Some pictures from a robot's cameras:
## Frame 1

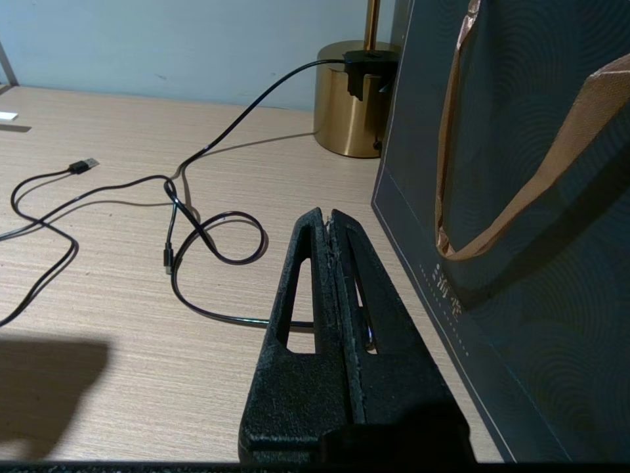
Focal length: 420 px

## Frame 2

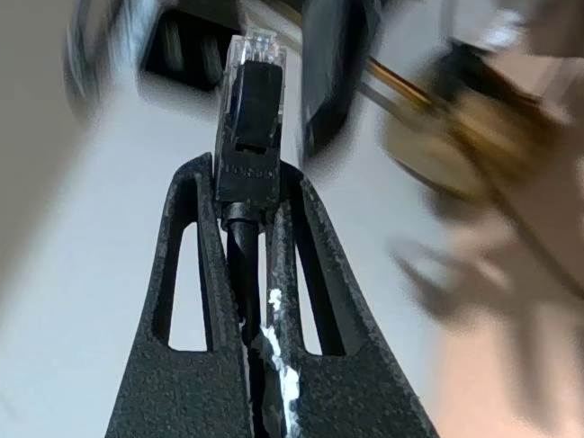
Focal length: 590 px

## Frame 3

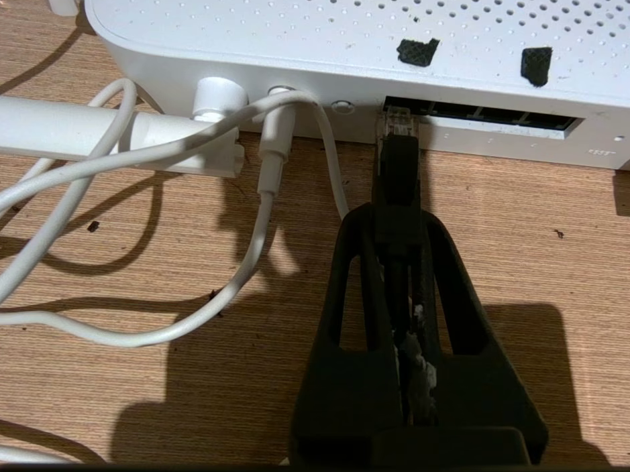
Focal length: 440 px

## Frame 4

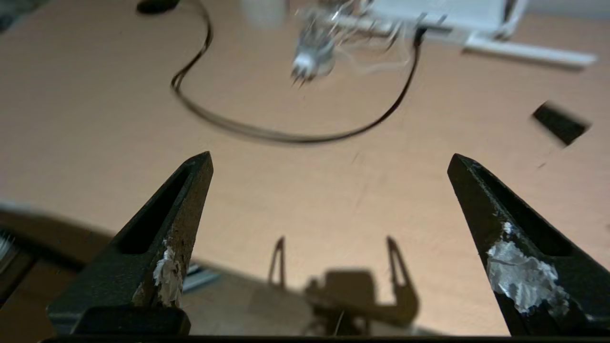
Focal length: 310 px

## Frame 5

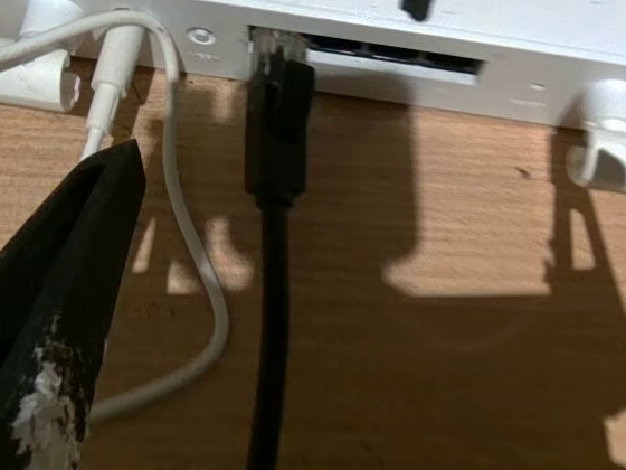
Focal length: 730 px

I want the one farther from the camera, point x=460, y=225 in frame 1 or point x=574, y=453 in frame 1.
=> It's point x=460, y=225 in frame 1.
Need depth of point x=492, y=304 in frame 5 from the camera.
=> About 173 millimeters from the camera.
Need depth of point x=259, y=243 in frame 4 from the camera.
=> Estimated at 324 millimeters.
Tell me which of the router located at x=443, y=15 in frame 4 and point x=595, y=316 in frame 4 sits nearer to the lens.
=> point x=595, y=316 in frame 4
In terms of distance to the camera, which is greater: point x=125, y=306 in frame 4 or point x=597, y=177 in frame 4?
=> Point x=597, y=177 in frame 4 is the more distant one.
